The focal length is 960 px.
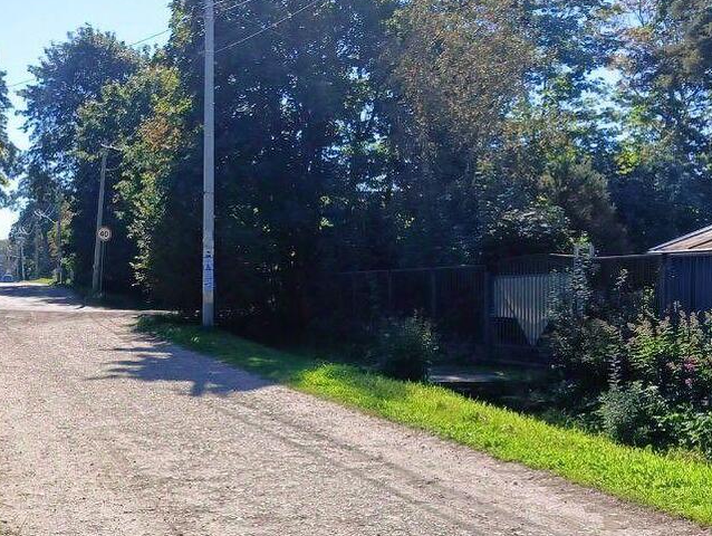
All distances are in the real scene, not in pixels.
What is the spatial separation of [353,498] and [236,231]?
17.5 meters

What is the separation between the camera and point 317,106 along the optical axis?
2540 cm

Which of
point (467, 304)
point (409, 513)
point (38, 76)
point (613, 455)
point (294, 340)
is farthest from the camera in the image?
point (38, 76)

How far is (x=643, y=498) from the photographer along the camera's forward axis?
7.50 m

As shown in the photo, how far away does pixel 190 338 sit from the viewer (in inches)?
802

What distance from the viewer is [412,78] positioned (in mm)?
23986

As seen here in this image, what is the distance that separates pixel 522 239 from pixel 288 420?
10413 mm

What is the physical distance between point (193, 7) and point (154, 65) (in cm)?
390

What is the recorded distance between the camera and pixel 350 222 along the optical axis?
985 inches

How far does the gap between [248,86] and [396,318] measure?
822cm

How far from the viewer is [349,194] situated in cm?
2572

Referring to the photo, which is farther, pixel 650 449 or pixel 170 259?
pixel 170 259

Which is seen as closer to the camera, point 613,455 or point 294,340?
point 613,455

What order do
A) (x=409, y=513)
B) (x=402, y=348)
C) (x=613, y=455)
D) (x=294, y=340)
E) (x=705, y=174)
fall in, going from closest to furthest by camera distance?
(x=409, y=513), (x=613, y=455), (x=402, y=348), (x=294, y=340), (x=705, y=174)

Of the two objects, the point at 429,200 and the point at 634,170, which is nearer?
the point at 429,200

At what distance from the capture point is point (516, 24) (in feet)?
85.2

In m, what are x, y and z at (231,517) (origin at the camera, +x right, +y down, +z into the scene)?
(-0.90, 1.80, 6.79)

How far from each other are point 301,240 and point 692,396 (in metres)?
15.1

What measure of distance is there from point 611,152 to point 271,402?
1192 inches

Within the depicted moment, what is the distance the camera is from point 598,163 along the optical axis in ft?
118

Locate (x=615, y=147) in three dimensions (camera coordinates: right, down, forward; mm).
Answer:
(10381, -4814, 40526)

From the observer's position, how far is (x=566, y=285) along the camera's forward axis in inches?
664

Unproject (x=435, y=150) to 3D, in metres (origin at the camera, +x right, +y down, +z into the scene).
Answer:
(1.90, -2.85, 23.84)
